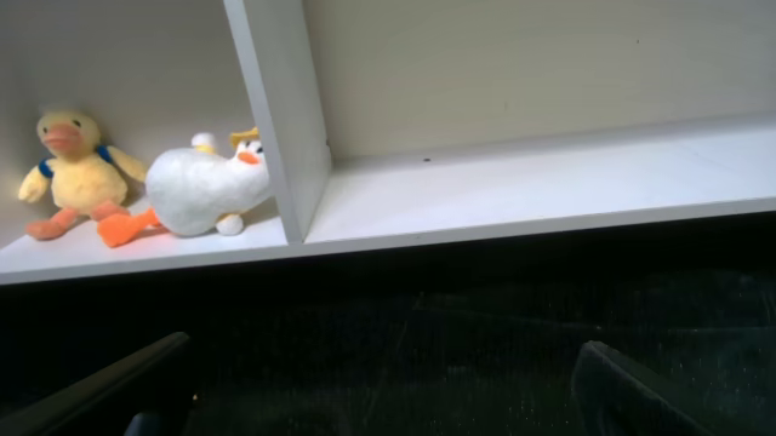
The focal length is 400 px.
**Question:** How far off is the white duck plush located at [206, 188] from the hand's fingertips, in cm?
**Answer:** Roughly 27.9 centimeters.

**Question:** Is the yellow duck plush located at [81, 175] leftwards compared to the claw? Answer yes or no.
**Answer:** Yes.

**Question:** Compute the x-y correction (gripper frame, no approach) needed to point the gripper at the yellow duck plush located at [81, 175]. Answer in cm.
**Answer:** 31.1 centimeters left, 7.2 centimeters down.

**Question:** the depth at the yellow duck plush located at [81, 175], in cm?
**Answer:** Roughly 39.6 centimeters.

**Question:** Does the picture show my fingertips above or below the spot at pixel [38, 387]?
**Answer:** Above.

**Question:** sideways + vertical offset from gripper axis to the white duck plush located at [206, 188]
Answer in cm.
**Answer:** 15.3 centimeters left, 5.7 centimeters down.

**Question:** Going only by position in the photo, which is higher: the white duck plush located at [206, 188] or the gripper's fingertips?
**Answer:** The white duck plush located at [206, 188].

